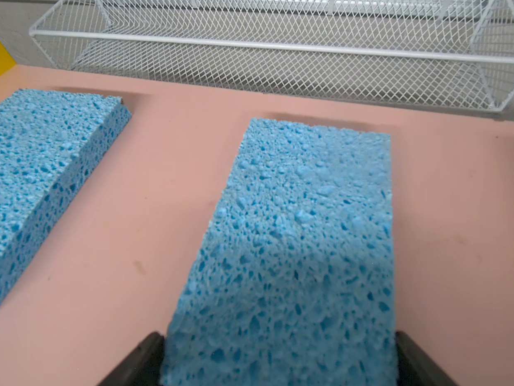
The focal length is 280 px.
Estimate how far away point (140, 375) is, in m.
0.076
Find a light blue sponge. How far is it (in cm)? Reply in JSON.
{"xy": [279, 344], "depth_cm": 8.3}
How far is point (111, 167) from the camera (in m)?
0.155
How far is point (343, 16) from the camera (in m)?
0.294
